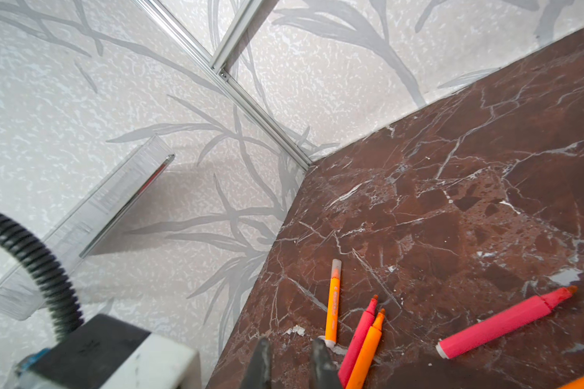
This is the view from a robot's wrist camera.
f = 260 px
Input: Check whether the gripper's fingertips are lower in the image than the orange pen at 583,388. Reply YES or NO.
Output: NO
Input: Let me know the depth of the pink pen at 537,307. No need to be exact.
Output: 9 inches
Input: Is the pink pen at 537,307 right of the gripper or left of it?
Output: right
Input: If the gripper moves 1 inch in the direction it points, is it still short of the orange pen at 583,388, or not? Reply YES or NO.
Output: YES
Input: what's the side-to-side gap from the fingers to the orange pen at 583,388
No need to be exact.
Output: right: 8 inches
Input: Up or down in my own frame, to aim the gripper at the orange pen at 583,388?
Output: down
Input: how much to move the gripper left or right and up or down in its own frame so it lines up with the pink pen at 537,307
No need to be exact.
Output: right: 9 inches / down: 3 inches
